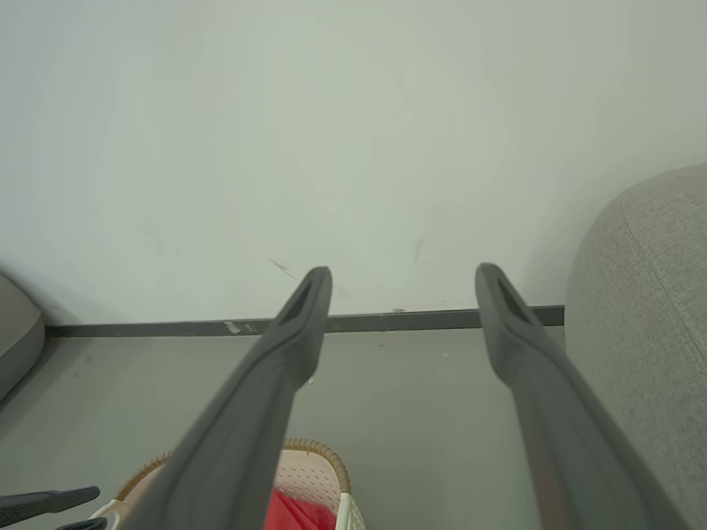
Question: Looking at this photo, what's the depth of pixel (411, 242)? [inches] Return JSON.
Answer: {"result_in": 22.1}

Question: From the camera, how far is pixel (198, 393)? [inches] Return JSON.
Answer: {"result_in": 29.4}

Question: Work out how far pixel (548, 232) is from the camera's viewpoint. [inches] Return JSON.
Answer: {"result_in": 19.1}

